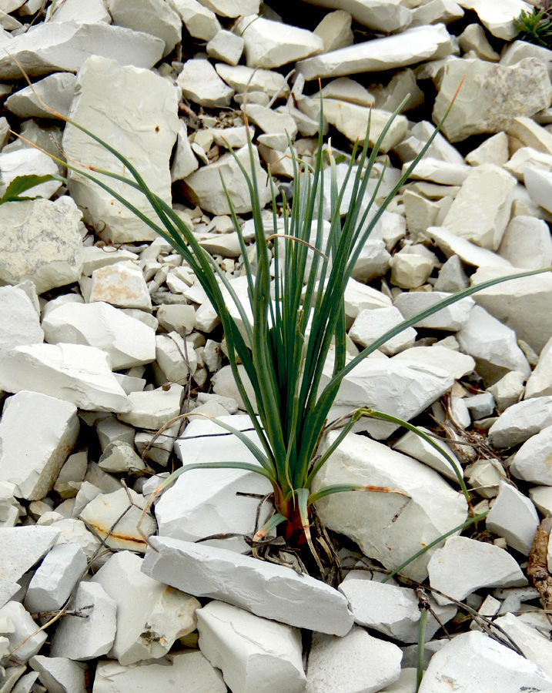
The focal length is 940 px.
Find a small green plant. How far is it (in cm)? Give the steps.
Pixel: (291, 317)
Opposite edges: (291, 148), (314, 552)
Size in the image = √((314 − 291)² + (552 − 148)²) = 405 px
Real size ≈ 23.3 cm
Depth = focal length × real size / size in the image = 940 × 23.3 / 405 = 54.1 cm
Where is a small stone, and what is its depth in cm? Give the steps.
Pixel: (248, 585)
Opposite edges: (146, 553), (351, 617)
Size in the image = √((351 − 146)² + (617 − 553)²) = 215 px
Real size ≈ 11.8 cm
Depth = focal length × real size / size in the image = 940 × 11.8 / 215 = 51.6 cm
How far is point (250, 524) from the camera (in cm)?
57.1
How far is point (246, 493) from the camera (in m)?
0.583
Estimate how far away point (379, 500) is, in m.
0.571
